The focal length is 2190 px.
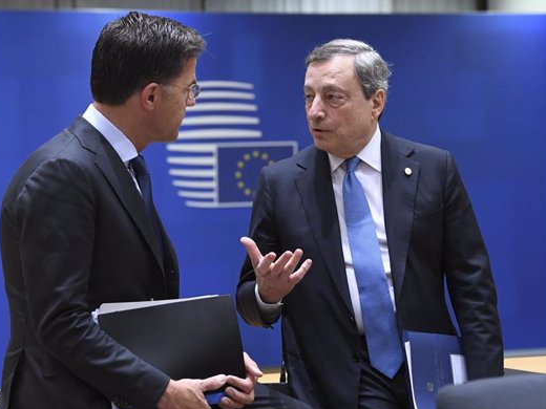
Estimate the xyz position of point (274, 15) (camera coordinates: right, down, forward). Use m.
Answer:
(0.01, -1.09, 12.60)

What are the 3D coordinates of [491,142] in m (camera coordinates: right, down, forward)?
(1.32, -0.38, 13.19)

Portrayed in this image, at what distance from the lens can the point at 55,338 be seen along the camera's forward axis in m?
5.03

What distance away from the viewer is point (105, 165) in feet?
17.4

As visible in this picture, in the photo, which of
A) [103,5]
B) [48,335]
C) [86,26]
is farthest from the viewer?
[103,5]

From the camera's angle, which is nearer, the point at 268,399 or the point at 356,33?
the point at 268,399

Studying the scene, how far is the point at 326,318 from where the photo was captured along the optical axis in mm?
6445

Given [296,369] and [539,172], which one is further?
[539,172]

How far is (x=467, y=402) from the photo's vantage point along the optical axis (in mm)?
4125

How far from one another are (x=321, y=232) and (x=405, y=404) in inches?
22.5

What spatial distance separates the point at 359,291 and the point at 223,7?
38.3ft

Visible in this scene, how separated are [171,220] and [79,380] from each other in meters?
7.05

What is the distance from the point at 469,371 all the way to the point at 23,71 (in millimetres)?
5780

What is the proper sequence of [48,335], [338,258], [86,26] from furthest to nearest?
1. [86,26]
2. [338,258]
3. [48,335]

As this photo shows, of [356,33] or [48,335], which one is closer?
[48,335]

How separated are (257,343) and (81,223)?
7511 mm

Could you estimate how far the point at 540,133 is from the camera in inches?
525

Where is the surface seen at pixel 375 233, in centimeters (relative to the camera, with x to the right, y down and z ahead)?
(30, 9, 647)

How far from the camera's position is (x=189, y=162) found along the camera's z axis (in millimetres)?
12234

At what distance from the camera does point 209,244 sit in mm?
12367

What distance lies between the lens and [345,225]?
6.54 meters

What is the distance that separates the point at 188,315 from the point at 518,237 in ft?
26.5

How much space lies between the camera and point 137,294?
211 inches
